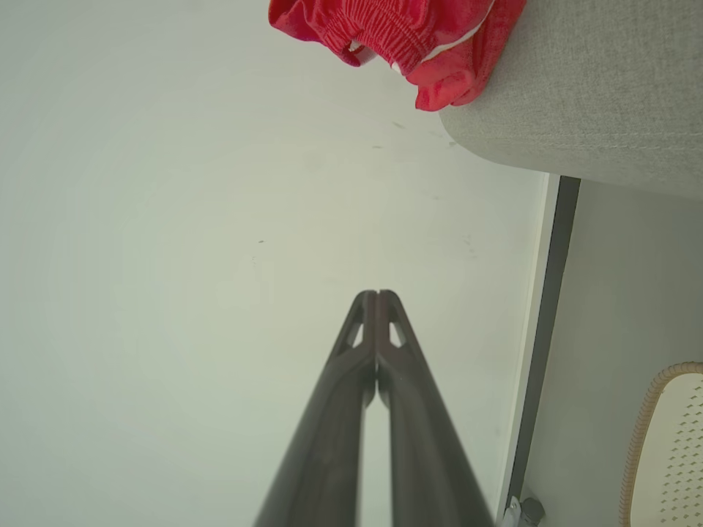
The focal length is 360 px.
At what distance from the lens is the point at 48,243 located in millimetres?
636

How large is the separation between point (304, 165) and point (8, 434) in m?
0.861

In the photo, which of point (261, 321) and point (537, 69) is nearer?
point (537, 69)

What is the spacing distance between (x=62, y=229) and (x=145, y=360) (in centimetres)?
27.6

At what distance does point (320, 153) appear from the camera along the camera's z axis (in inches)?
23.89

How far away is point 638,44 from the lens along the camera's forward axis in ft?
0.453

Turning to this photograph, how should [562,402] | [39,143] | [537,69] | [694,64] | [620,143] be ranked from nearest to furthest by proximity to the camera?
[694,64], [620,143], [537,69], [39,143], [562,402]

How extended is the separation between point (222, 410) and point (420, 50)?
79.9cm

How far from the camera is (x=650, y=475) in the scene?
35.9cm

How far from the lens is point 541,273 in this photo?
0.680 metres

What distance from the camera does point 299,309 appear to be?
0.705 m

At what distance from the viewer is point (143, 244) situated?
0.647m

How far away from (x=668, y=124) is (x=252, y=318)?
0.678 metres

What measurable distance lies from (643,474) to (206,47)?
2.677 feet

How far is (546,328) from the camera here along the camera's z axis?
730mm

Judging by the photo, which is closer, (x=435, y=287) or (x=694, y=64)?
(x=694, y=64)

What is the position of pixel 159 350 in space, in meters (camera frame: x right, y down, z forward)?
(-0.376, 0.173, 0.720)

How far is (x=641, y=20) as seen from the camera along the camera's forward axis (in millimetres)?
133

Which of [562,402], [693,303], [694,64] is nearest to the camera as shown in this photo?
[694,64]

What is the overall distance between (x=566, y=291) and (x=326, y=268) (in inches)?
19.23

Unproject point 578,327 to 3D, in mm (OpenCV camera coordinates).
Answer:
(446, 125, 645)

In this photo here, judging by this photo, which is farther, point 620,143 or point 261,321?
point 261,321

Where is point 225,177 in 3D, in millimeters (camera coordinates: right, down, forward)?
(-206, -140, 616)
